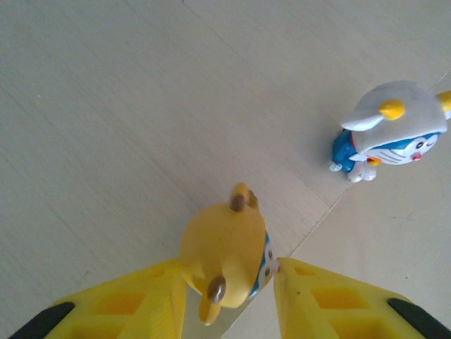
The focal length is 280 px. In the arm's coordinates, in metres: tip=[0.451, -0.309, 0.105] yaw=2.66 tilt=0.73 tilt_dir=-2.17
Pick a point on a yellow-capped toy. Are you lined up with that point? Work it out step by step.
Yellow-capped toy: pixel (229, 263)
Going straight down, the gripper lands at: (230, 272)
Error right in the image ≈ -0.002 m
Error up in the image ≈ 0.004 m
Image right, in the arm's axes = (cos(yaw), sin(yaw)) = (cos(2.66), sin(2.66)) = (-0.886, 0.463)
Image up, in the arm's axes = (-sin(yaw), cos(yaw)) = (-0.463, -0.886)
Move = error right × image right + error up × image up = -0.002 × (-0.886, 0.463) + 0.004 × (-0.463, -0.886) = (0.000, -0.004) m
Target = tip + move = (0.451, -0.309) + (0.000, -0.004) = (0.451, -0.313) m
Distance to move = √(0.000² + (-0.004)²) = 0.004 m
Lined up (within 0.02 m)? 0.004 < 0.02, so yes
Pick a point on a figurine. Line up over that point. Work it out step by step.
Figurine: pixel (397, 123)
Going straight down, the gripper lands at: (230, 272)
Error right in the image ≈ 0.050 m
Error up in the image ≈ 0.045 m
Image right, in the arm's axes = (cos(yaw), sin(yaw)) = (cos(2.66), sin(2.66)) = (-0.886, 0.463)
Image up, in the arm's axes = (-sin(yaw), cos(yaw)) = (-0.463, -0.886)
Move = error right × image right + error up × image up = 0.050 × (-0.886, 0.463) + 0.045 × (-0.463, -0.886) = (-0.065, -0.017) m
Target = tip + move = (0.451, -0.309) + (-0.065, -0.017) = (0.386, -0.326) m
Distance to move = √((-0.065)² + (-0.017)²) = 0.067 m
Lined up before the move (within 0.02 m)? 0.067 ≥ 0.02, so no
